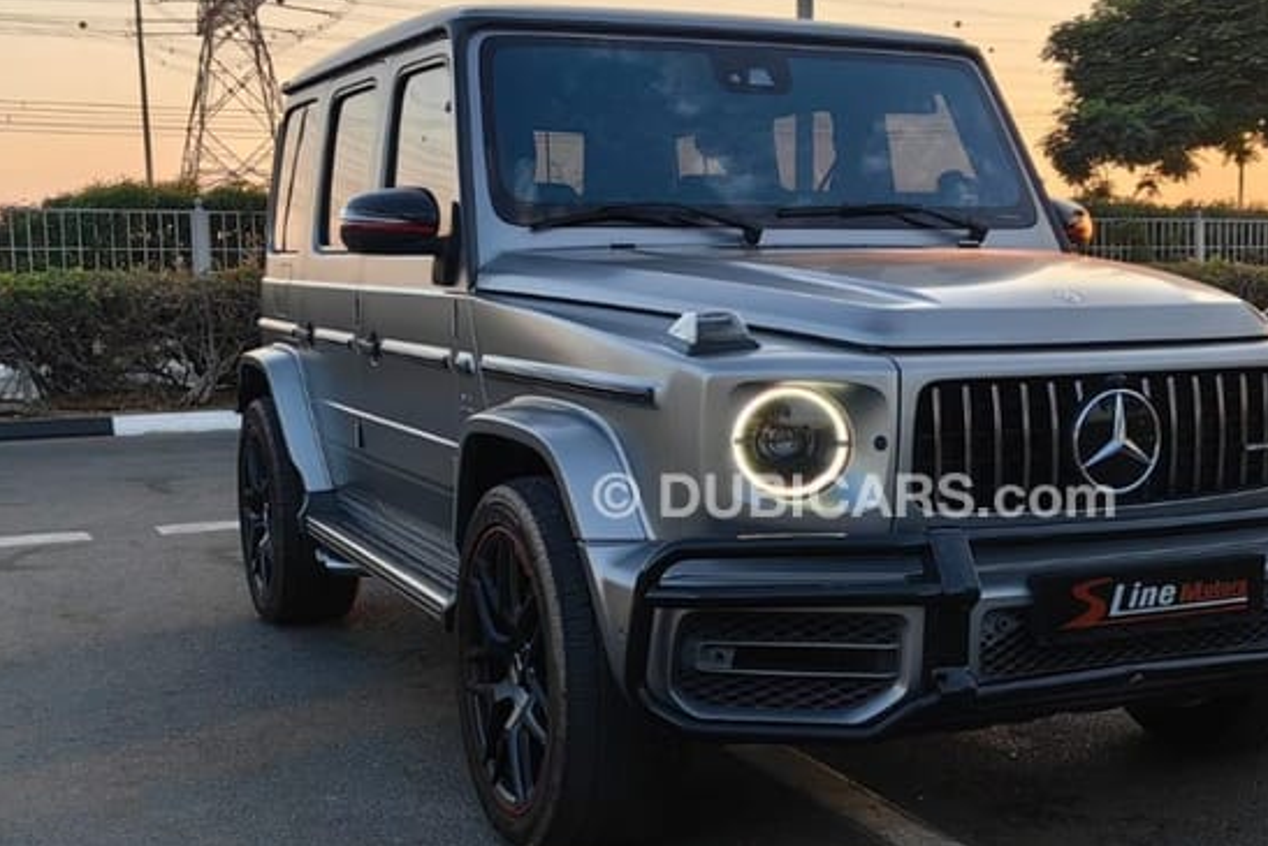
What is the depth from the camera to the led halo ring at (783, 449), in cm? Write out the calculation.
Opposite edges: (730, 442), (852, 442)
Actual size parallel to the image plane ≈ 23.3 cm
Apparent size = 852 − 730 = 122 px
Focal length ≈ 1780 px
Distance from the camera = focal length × actual size / apparent size = 1780 × 23.3 / 122 = 340.0 cm
